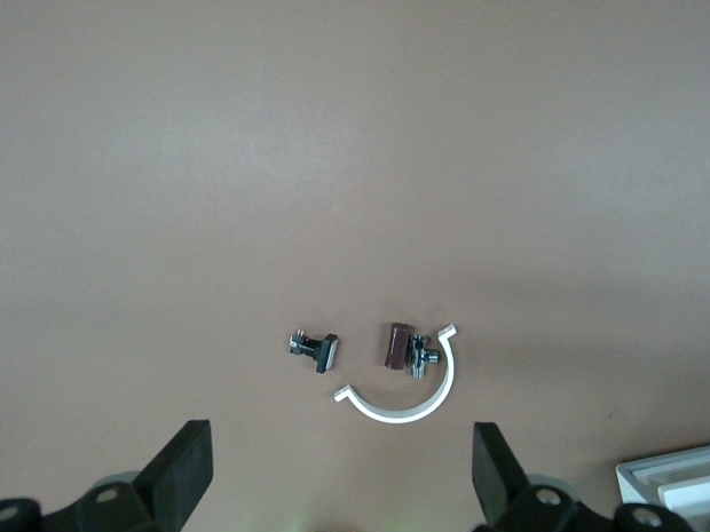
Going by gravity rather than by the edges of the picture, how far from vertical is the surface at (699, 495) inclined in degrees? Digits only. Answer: 84
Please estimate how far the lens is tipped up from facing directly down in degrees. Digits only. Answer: 9
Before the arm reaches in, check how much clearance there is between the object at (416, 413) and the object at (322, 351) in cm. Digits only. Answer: 3.6
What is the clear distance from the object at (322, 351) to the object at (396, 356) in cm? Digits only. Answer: 7.0
